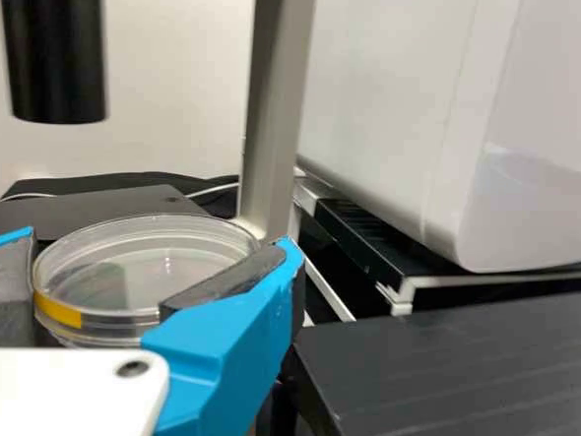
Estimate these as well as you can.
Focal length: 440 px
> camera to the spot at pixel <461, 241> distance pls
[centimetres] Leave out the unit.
30.0
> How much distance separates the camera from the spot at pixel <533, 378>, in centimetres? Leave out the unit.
22.8
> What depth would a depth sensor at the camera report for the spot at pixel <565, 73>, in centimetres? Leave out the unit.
27.9
